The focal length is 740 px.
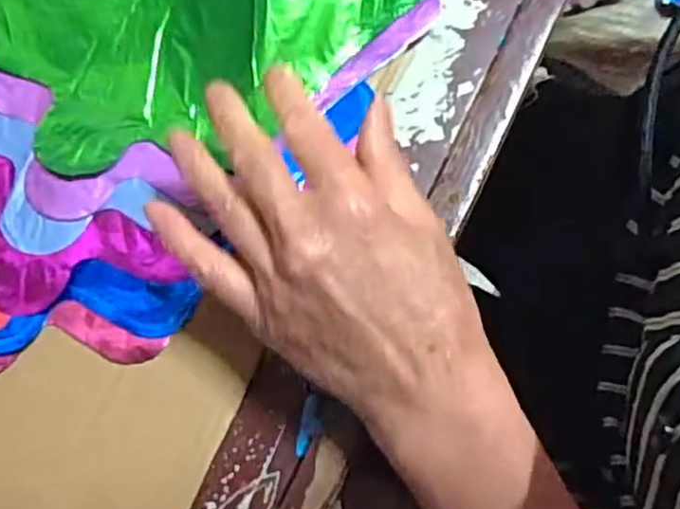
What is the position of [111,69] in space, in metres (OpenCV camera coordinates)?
(-0.117, -0.094, 0.383)

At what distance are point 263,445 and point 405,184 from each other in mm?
137

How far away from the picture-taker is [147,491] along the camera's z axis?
0.34m

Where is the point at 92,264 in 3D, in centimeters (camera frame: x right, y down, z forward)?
(-12.0, 0.6, 35.8)

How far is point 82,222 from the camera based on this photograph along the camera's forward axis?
14.22 inches

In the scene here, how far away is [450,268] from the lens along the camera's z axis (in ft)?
0.96

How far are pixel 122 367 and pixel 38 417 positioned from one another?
0.05m

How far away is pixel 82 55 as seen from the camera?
0.39m

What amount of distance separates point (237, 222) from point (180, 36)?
0.14 m

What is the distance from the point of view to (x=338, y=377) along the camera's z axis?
0.967 feet

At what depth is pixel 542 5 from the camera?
1.244 feet

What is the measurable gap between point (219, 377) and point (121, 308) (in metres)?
0.06

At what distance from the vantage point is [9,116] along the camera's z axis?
377mm

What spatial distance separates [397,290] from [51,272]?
0.18 meters

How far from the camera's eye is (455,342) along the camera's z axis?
0.28m

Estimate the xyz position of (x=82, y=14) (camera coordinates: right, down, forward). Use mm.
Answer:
(-134, -124, 391)

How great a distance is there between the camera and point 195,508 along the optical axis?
33.6cm
